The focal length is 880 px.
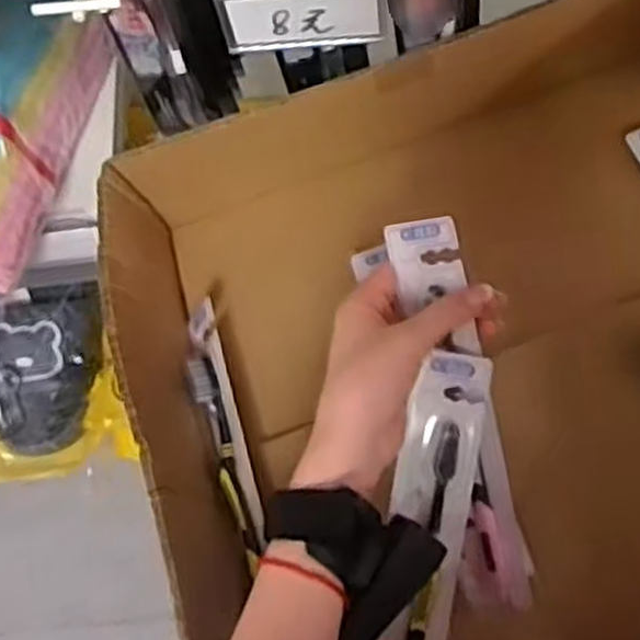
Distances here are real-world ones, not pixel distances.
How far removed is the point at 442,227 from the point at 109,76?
1.069 feet

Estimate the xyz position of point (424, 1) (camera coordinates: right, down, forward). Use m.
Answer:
(0.067, -0.206, 0.542)

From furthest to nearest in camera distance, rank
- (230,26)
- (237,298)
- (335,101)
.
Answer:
(237,298)
(335,101)
(230,26)

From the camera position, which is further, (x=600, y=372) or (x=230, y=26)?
(x=600, y=372)

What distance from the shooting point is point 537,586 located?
543mm

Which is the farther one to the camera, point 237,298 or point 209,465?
point 237,298

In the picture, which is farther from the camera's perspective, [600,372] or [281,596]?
[600,372]

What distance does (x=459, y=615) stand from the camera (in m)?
0.550

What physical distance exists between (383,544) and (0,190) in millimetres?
332

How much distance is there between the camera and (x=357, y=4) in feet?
1.297

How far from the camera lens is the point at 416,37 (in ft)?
1.832

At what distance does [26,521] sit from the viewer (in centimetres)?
136.9

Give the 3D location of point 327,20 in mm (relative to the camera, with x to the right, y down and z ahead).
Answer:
(3, -144, 405)

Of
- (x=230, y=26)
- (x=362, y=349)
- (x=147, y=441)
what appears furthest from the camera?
(x=147, y=441)

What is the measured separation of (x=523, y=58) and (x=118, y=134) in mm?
317

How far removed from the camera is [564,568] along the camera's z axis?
54.2 centimetres

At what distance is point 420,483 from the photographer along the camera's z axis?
0.505m

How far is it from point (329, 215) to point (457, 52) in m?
0.172

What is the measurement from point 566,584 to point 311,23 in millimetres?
359

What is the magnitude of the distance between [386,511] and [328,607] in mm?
83

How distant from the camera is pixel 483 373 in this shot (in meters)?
0.492

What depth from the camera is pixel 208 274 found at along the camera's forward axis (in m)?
0.656

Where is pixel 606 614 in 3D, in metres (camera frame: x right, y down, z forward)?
(0.169, 0.170, 0.528)
